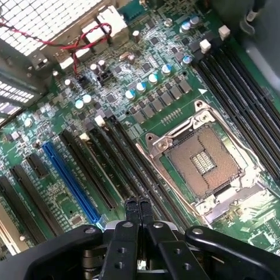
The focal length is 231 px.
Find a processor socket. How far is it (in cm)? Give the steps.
Position in the image: (204, 161)
Edge pixels: (176, 126), (235, 200)
Apparent span = sqrt((235 - 176)^2 + (200 - 126)^2) = 95 px
Physical span ≈ 8.5 cm
Distance from the camera = focal length * physical span / apparent span = 231 * 8.5 / 95 = 20.7 cm
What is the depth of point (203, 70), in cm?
21.2
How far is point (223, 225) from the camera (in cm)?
21.5
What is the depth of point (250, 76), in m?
0.209
